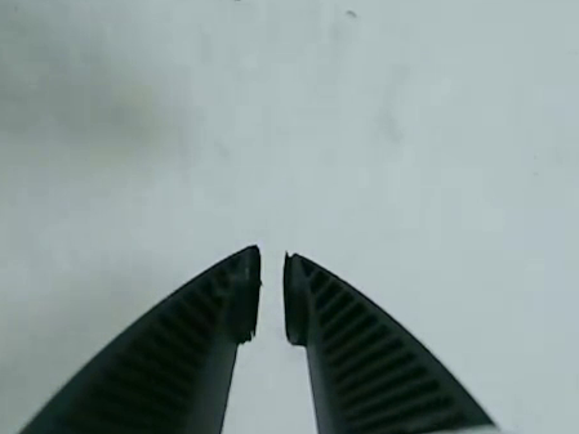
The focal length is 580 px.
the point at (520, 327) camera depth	20.2 cm.
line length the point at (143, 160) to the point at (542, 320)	14.5 cm.
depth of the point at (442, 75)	17.0 cm.
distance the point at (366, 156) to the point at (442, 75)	3.3 cm.
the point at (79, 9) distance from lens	14.5 cm.
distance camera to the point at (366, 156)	17.2 cm.
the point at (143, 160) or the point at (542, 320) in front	The point at (143, 160).
